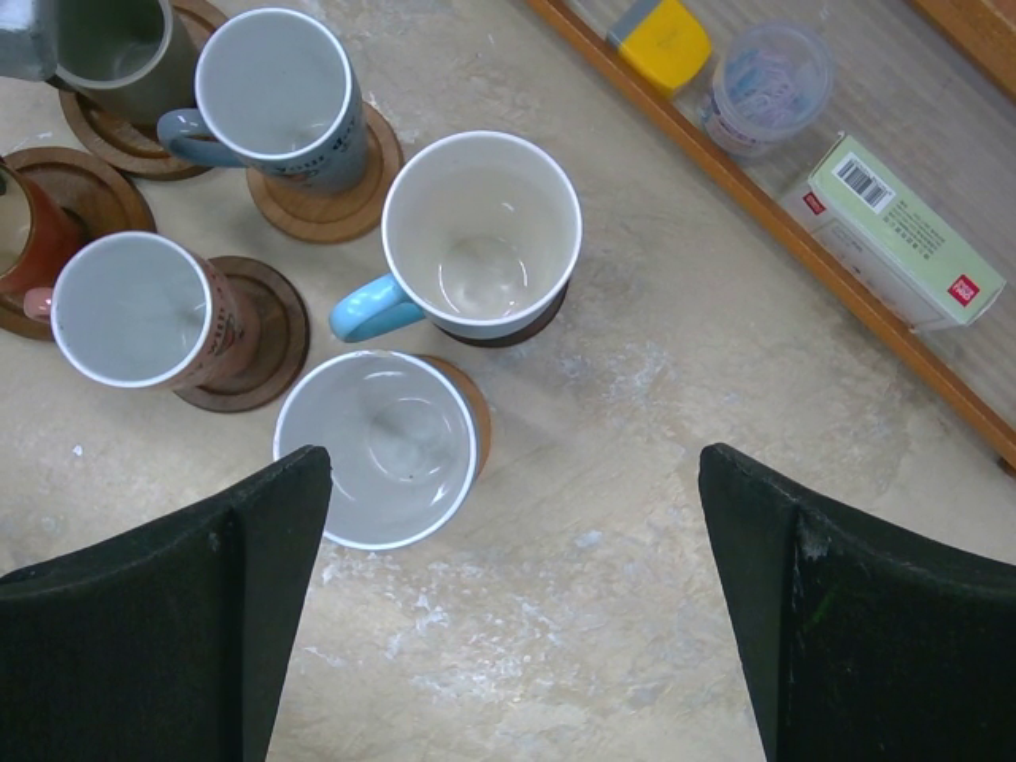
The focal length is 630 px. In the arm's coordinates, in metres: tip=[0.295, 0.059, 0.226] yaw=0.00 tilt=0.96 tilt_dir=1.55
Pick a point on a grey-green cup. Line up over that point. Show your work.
Grey-green cup: at (124, 51)
Spot straight below the gripper: (503, 442)
Offset right in the picture: about -0.214 m
Offset up in the picture: about 0.219 m
Picture right, in the arm's axes = (cos(yaw), sin(yaw)) = (cos(0.00), sin(0.00)) = (1.000, 0.000)
Picture up, in the arm's axes = (-sin(yaw), cos(yaw)) = (0.000, 1.000)
Move = offset right * picture right + offset up * picture up = -0.214 * (1.000, 0.000) + 0.219 * (0.000, 1.000) = (-0.214, 0.219) m
Target = tip + move = (0.295, 0.059) + (-0.214, 0.219) = (0.081, 0.278) m
Distance to move = sqrt((-0.214)^2 + 0.219^2) = 0.306 m
Lined up before moving (within 0.02 m)? 0.306 >= 0.02, so no
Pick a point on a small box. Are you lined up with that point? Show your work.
Small box: at (873, 223)
Spot straight below the gripper: (503, 442)
Offset right in the picture: about 0.190 m
Offset up in the picture: about 0.113 m
Picture right, in the arm's axes = (cos(yaw), sin(yaw)) = (cos(0.00), sin(0.00)) = (1.000, 0.000)
Picture up, in the arm's axes = (-sin(yaw), cos(yaw)) = (0.000, 1.000)
Move = offset right * picture right + offset up * picture up = 0.190 * (1.000, 0.000) + 0.113 * (0.000, 1.000) = (0.190, 0.113) m
Target = tip + move = (0.295, 0.059) + (0.190, 0.113) = (0.485, 0.172) m
Distance to move = sqrt(0.190^2 + 0.113^2) = 0.221 m
Lined up (within 0.02 m)? 0.221 >= 0.02, so no
